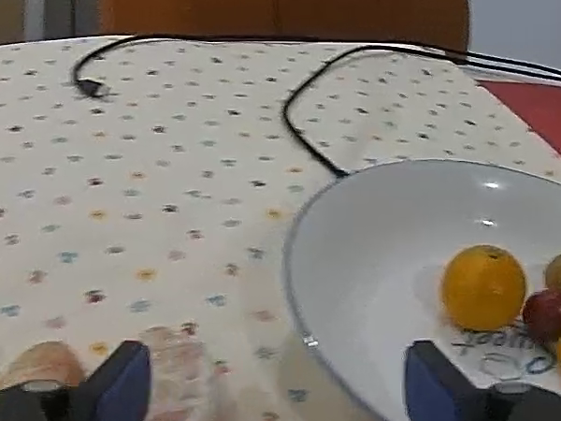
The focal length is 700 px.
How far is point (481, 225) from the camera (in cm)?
34.9
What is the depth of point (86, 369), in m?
0.26
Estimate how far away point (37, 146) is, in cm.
39.0
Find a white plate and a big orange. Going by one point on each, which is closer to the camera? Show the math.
White plate: pixel (368, 252), depth ≈ 31.9 cm
Big orange: pixel (482, 290), depth ≈ 28.6 cm
Compare the depths: 28.6 < 31.9
Answer: big orange
